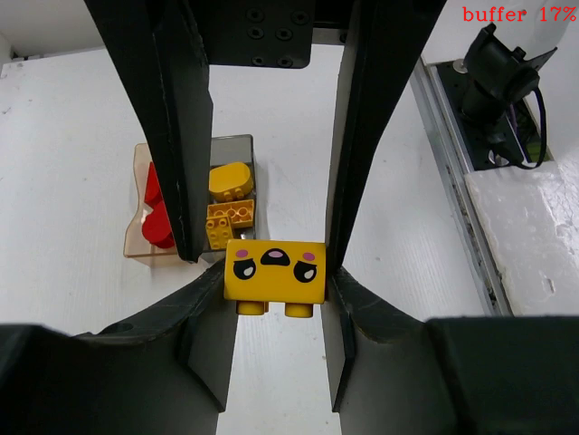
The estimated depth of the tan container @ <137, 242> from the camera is 45.1cm.
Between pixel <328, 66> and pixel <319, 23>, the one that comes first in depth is pixel <319, 23>.
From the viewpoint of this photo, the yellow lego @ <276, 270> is 11.1cm away.
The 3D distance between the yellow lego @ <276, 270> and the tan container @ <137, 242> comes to 39.1cm.
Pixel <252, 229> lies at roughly 49.0cm from the camera.
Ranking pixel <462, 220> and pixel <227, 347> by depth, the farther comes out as pixel <462, 220>.
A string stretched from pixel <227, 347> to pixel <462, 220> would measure 45.2cm.
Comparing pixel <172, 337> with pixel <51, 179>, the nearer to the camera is pixel <172, 337>.
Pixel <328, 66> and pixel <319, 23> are 51.3cm apart.
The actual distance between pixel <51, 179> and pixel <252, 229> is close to 32.9cm.
